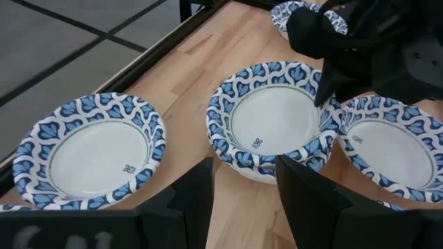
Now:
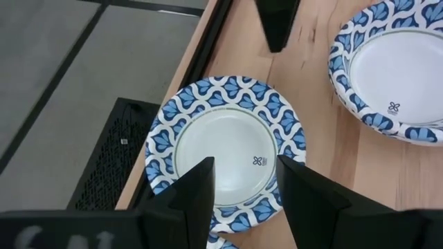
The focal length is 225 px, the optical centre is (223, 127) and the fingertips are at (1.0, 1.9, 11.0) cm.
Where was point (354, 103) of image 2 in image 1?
[210, 130]
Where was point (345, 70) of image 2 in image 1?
[222, 108]
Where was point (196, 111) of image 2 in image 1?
[95, 117]
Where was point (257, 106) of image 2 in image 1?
[144, 124]
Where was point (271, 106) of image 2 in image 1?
[151, 124]
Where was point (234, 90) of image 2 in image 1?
[130, 107]
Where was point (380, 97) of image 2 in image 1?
[250, 133]
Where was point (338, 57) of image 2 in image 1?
[215, 97]
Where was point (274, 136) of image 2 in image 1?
[149, 151]
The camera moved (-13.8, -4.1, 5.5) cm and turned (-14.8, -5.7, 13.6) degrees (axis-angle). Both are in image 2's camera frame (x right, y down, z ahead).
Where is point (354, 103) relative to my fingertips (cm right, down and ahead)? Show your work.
Same point in image 1: (210, 130)
Lens distortion: small
Corrected for the turn = (210, 130) rotated by (14.8, 5.7, -13.6) degrees = (226, 72)
Parallax in x = 226 - 354 = -128 px
Pixels from centre = 226 - 223 = 3 px
Depth = (focal length · move right - pixels from centre · move ahead) / parallax = (225 · (-13.8) - 3 · 5.5) / (-128) = (-3105 - 16.5) / (-128) = -3121.5 / (-128) = 24.4 cm
Right of the camera ≈ 14.4 cm
Down from the camera ≈ -2.6 cm
From the fingertips = (right, down, depth) - fingertips = (14.4, -2.6, 24.4) - (1.0, 1.9, 11.0) = (13.4, -4.5, 13.4) cm
If I closed now, would that point be between the fingertips? no
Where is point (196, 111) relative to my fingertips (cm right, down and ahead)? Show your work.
Same point in image 1: (95, 117)
Lens distortion: small
Corrected for the turn = (95, 117) rotated by (14.8, 5.7, -13.6) degrees = (114, 87)
Parallax in x = 114 - 196 = -82 px
Pixels from centre = 114 - 223 = -109 px
Depth = (focal length · move right - pixels from centre · move ahead) / parallax = (225 · (-13.8) - (-109) · 5.5) / (-82) = (-3105 - (-599.5)) / (-82) = -2505.5 / (-82) = 30.6 cm
Right of the camera = (x - centre x) · depth / focal length = (196 - 223) · 30.6 / 225 = -3.7 cm
Down from the camera = (y - centre y) · depth / focal length = (111 - 127) · 30.6 / 225 = -2.2 cm
From the fingertips = (right, down, depth) - fingertips = (-3.7, -2.2, 30.6) - (1.0, 1.9, 11.0) = (-4.7, -4.1, 19.6) cm
If I closed now, would that point be between the fingertips? no
